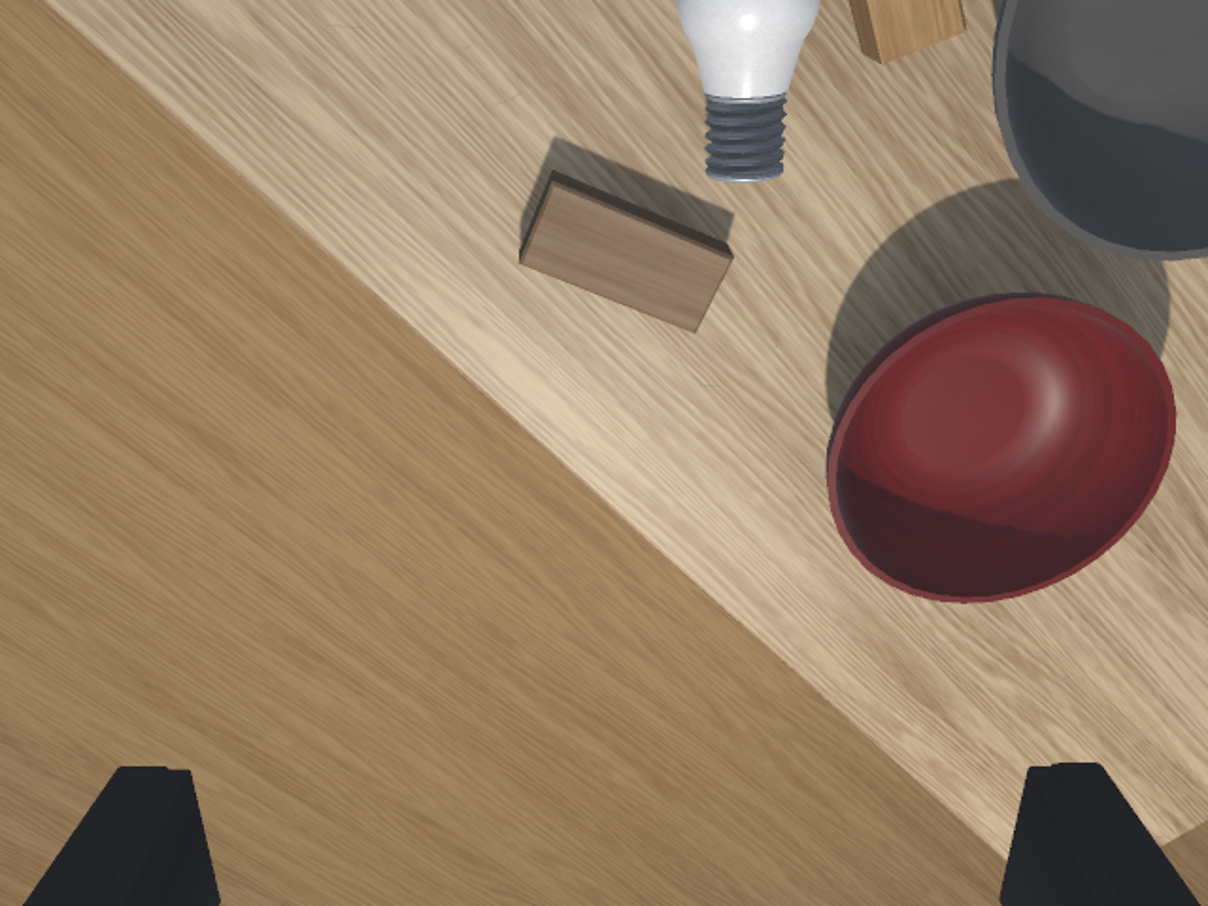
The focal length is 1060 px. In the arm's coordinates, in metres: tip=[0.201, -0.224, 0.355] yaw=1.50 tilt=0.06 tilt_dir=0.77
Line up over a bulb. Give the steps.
Bulb: pixel (746, 78)
Going straight down, the gripper lands at: (565, 159)
Offset right in the picture ~ 0.054 m
Offset up in the picture ~ 0.031 m
Picture right, in the arm's axes = (cos(yaw), sin(yaw)) = (cos(1.50), sin(1.50)) = (0.071, 0.997)
Picture up, in the arm's axes = (-sin(yaw), cos(yaw)) = (-0.997, 0.071)
Move = offset right * picture right + offset up * picture up = 0.054 * (0.071, 0.997) + 0.031 * (-0.997, 0.071) = (-0.027, 0.056) m
Target = tip + move = (0.201, -0.224) + (-0.027, 0.056) = (0.174, -0.168) m
Distance to move = sqrt((-0.027)**2 + 0.056**2) = 0.062 m
Lined up before moving (within 0.02 m)? 0.062 >= 0.02, so no
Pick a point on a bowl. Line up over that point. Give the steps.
Bowl: pixel (1108, 119)
Going straight down, the gripper lands at: (565, 159)
Offset right in the picture ~ 0.183 m
Offset up in the picture ~ 0.011 m
Picture right, in the arm's axes = (cos(yaw), sin(yaw)) = (cos(1.50), sin(1.50)) = (0.071, 0.997)
Picture up, in the arm's axes = (-sin(yaw), cos(yaw)) = (-0.997, 0.071)
Move = offset right * picture right + offset up * picture up = 0.183 * (0.071, 0.997) + 0.011 * (-0.997, 0.071) = (0.002, 0.183) m
Target = tip + move = (0.201, -0.224) + (0.002, 0.183) = (0.203, -0.041) m
Distance to move = sqrt(0.002**2 + 0.183**2) = 0.183 m
Lined up before moving (within 0.02 m)? 0.183 >= 0.02, so no
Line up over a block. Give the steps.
Block: pixel (623, 251)
Going straight down, the gripper lands at: (565, 159)
Offset right in the picture ~ 0.019 m
Offset up in the picture ~ -0.027 m
Picture right, in the arm's axes = (cos(yaw), sin(yaw)) = (cos(1.50), sin(1.50)) = (0.071, 0.997)
Picture up, in the arm's axes = (-sin(yaw), cos(yaw)) = (-0.997, 0.071)
Move = offset right * picture right + offset up * picture up = 0.019 * (0.071, 0.997) + (-0.027) * (-0.997, 0.071) = (0.028, 0.017) m
Target = tip + move = (0.201, -0.224) + (0.028, 0.017) = (0.229, -0.207) m
Distance to move = sqrt(0.028**2 + 0.017**2) = 0.033 m
Lined up before moving (within 0.02 m)? 0.033 >= 0.02, so no
